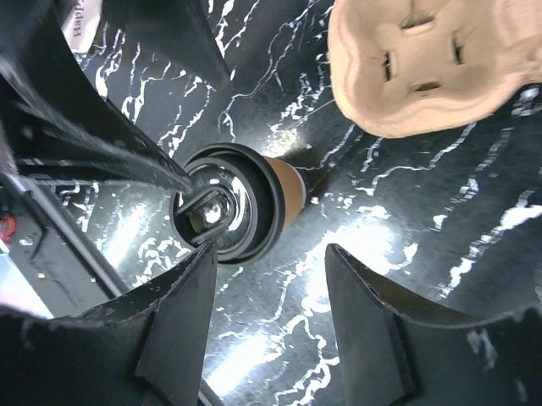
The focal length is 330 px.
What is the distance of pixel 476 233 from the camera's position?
0.252 m

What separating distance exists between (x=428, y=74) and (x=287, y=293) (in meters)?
0.224

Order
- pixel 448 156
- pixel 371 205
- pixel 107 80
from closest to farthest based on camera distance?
pixel 448 156 → pixel 371 205 → pixel 107 80

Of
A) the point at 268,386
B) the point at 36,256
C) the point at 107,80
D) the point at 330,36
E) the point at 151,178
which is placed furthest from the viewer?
the point at 36,256

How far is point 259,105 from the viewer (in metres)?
0.309

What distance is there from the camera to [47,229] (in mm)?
474

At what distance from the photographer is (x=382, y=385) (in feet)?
0.244

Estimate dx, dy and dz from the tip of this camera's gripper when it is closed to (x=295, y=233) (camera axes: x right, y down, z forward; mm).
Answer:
(21, 6, 166)

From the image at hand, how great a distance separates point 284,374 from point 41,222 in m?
0.401

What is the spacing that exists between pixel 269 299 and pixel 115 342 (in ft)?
0.961

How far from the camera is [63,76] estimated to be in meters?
0.102

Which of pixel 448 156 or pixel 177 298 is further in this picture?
pixel 448 156

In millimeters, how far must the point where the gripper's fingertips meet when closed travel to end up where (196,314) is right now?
50

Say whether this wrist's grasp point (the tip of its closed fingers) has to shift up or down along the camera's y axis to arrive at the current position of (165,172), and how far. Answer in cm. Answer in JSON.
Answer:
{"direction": "up", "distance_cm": 3.6}

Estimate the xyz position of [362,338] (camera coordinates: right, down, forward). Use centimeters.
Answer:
(2.4, 3.6, 9.0)

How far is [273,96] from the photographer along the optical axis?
0.994 feet

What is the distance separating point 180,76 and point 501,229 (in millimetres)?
321

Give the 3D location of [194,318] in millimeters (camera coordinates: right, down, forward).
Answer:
(-26, 36, 106)

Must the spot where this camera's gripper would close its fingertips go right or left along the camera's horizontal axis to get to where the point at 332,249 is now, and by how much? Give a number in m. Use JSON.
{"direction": "right", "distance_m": 0.026}

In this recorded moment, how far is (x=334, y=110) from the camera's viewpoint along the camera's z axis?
282 mm

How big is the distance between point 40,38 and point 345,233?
0.823 feet

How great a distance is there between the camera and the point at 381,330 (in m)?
0.075

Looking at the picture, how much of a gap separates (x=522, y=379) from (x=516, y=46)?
19.8 cm

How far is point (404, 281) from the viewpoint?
0.280m

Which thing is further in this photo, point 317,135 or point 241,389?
point 241,389

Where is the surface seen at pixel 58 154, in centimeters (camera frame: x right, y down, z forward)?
(-9.4, -2.3, 14.3)

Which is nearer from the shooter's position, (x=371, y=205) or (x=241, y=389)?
(x=371, y=205)
